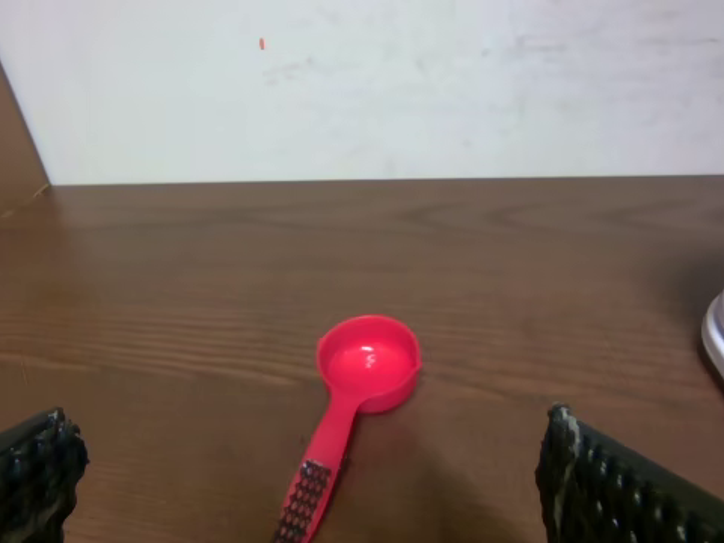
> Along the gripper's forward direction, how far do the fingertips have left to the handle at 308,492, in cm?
10.2 cm.
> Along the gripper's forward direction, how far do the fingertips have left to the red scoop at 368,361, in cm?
19.6 cm.
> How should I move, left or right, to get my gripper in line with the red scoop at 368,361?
Right.
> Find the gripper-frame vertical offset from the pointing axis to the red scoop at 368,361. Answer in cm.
Down: 12.4 cm.
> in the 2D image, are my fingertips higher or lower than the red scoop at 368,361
Lower.
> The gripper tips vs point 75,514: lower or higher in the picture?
Higher.
